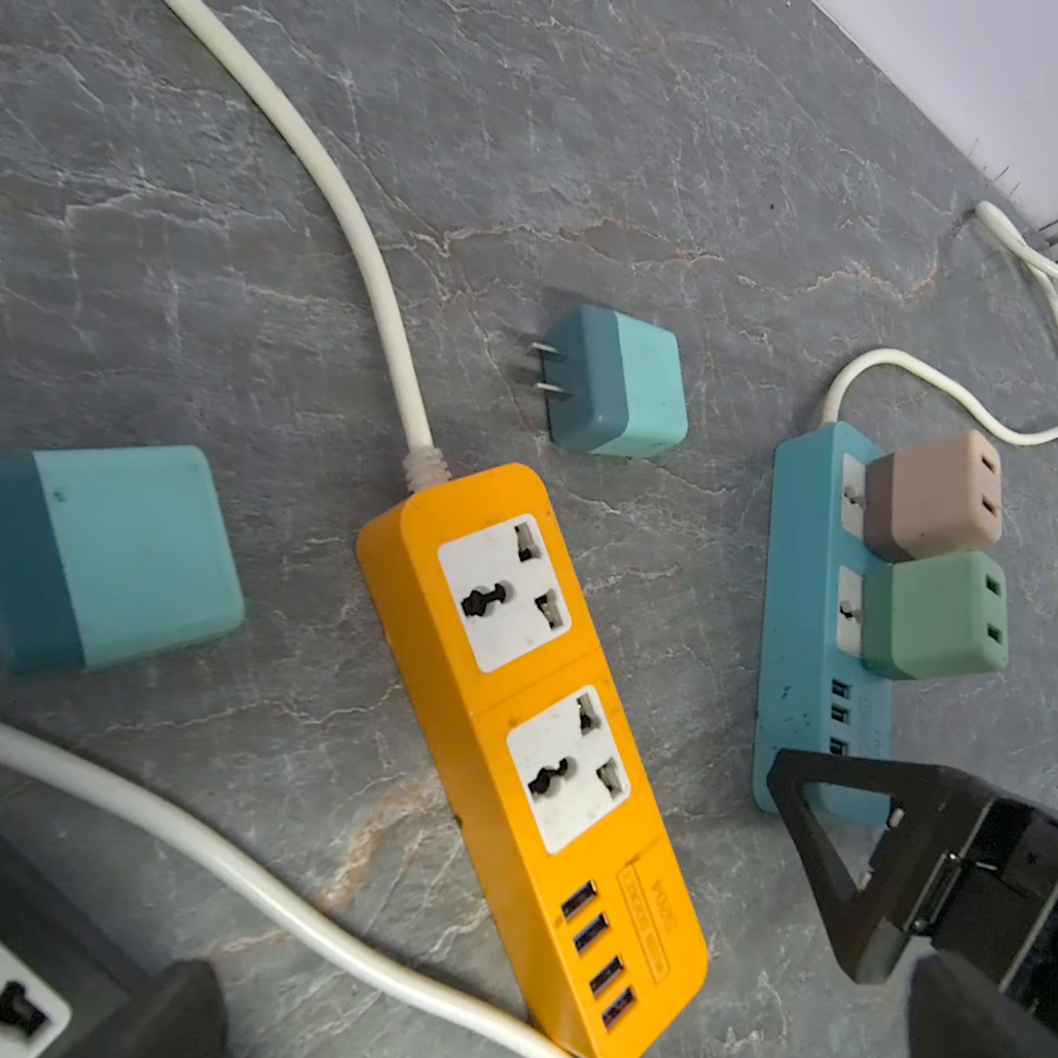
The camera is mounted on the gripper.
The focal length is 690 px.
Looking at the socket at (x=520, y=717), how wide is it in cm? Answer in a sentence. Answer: The real-world width of the socket at (x=520, y=717) is close to 5.6 cm.
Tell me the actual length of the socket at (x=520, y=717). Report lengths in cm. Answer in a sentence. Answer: Lengthwise, the socket at (x=520, y=717) comes in at around 15.8 cm.
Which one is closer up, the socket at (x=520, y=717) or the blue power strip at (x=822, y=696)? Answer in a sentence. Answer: Between the socket at (x=520, y=717) and the blue power strip at (x=822, y=696), the one more in the foreground is the socket.
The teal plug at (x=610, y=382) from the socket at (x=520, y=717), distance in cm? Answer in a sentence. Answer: The teal plug at (x=610, y=382) and the socket at (x=520, y=717) are 11.0 cm apart.
